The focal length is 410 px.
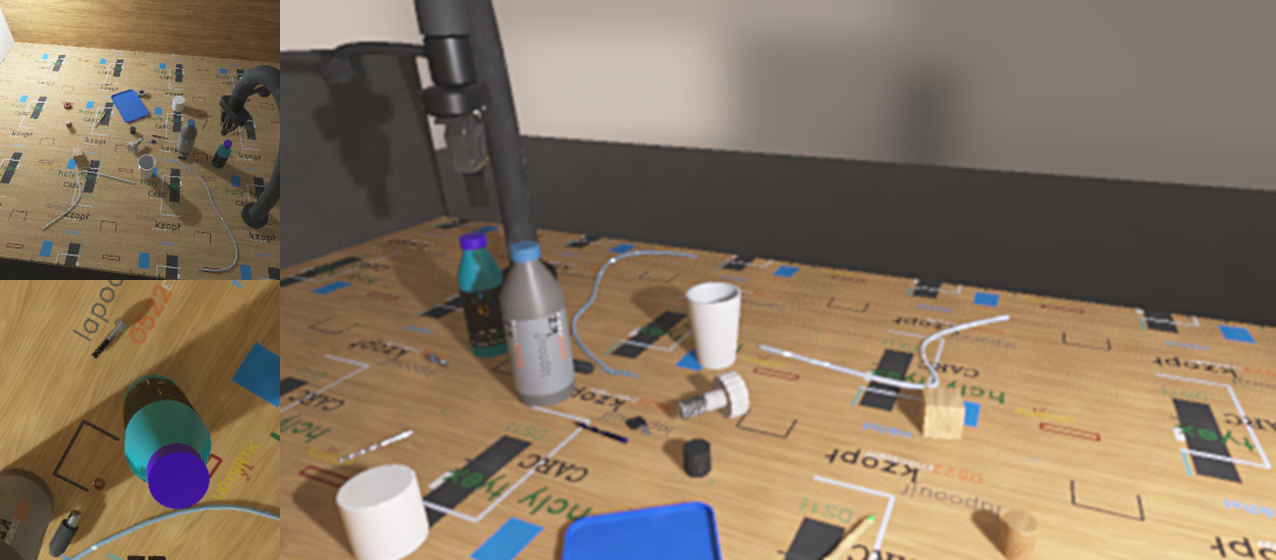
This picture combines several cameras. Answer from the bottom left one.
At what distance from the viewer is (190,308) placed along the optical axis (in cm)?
32.8

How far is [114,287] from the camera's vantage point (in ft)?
1.052

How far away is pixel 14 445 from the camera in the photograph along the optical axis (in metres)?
0.351

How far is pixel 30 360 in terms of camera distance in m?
0.332

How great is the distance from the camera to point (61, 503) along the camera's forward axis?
0.368m

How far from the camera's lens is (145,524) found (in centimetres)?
37.3
